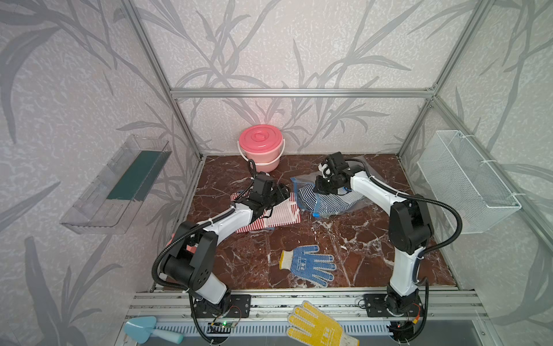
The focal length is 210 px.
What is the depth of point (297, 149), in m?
1.247
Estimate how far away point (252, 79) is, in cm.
93.1
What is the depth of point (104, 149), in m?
0.651
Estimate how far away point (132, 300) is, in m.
0.763
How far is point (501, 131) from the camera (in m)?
0.687
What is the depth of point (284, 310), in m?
0.744
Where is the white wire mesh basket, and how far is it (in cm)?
(481, 200), 61.5 cm
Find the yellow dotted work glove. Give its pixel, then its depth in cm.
(323, 328), 70.6 cm
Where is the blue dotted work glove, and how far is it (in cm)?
(303, 262), 84.6 cm
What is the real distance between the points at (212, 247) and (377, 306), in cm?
63.1
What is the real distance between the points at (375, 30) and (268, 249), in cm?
95.2
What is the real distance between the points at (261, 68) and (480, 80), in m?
0.823
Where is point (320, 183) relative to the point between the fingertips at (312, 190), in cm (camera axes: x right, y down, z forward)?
2.6, -3.5, -9.6
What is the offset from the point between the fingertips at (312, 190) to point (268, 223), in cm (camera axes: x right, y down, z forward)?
-19.0, 14.1, -2.0
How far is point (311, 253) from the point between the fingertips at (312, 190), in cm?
26.0
